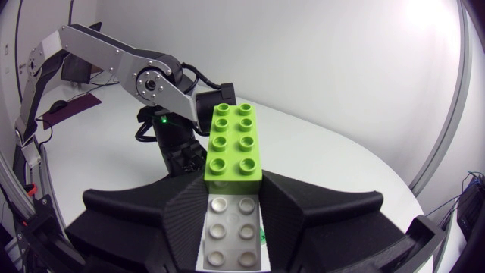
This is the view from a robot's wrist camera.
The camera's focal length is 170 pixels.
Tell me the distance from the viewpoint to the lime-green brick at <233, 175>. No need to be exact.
About 10 cm.

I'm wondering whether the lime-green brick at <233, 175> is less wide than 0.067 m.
Yes.

